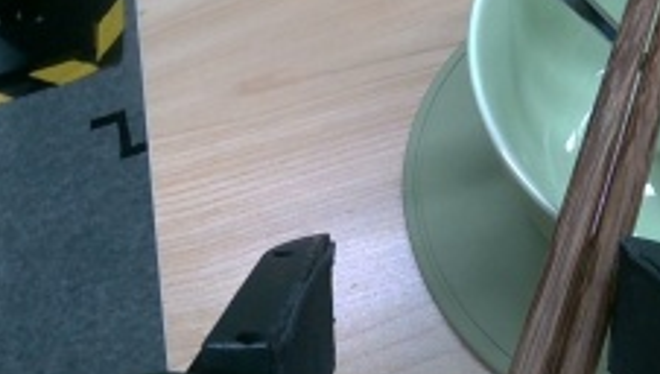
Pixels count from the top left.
The chopsticks located at (x=588, y=279) appears at a camera distance of 9 cm.
In camera coordinates, pixel (x=375, y=179) has a depth of 21 cm.
The estimated depth of pixel (x=351, y=36) from the camera is 24 cm.
Pixel (x=553, y=293) appears at a camera distance of 9 cm.
The straight-line distance between pixel (x=71, y=188) and the chopsticks located at (x=588, y=279) is 110 cm.
Pixel (x=156, y=170) and pixel (x=94, y=71) differ in depth, and the closer of them is pixel (x=156, y=170).
The vector from pixel (x=643, y=13) to pixel (x=94, y=71) has a length of 120 cm.
